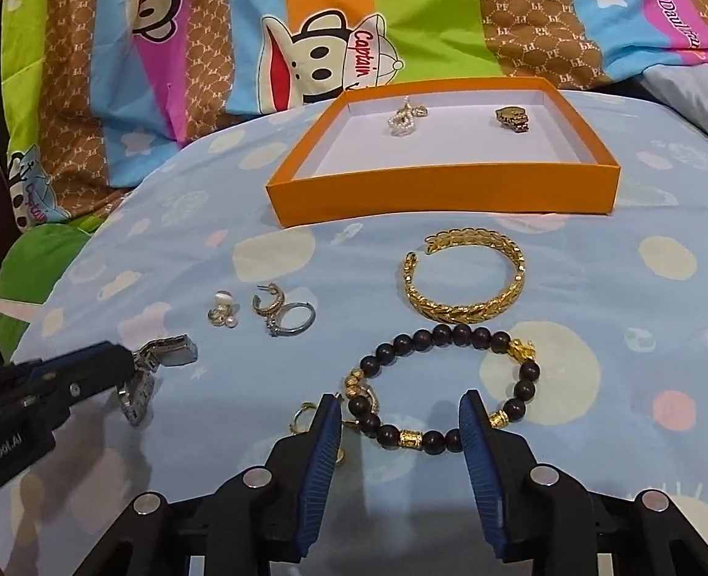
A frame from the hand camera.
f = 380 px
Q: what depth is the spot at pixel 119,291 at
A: It's 25.6 cm away.
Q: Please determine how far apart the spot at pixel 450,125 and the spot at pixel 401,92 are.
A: That's roughly 7.8 cm.
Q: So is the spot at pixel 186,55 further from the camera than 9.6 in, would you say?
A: Yes
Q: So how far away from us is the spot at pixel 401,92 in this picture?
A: Maybe 34.9 cm.
